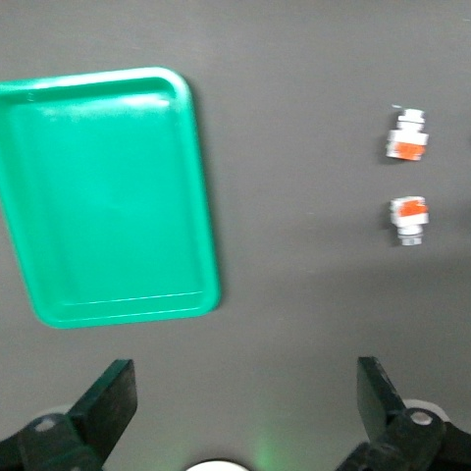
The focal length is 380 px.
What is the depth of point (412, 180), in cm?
52.3
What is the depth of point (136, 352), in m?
0.591
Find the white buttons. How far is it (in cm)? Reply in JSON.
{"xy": [406, 135], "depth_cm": 48.2}
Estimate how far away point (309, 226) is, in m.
0.539
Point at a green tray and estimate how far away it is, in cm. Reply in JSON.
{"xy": [102, 195], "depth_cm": 52.1}
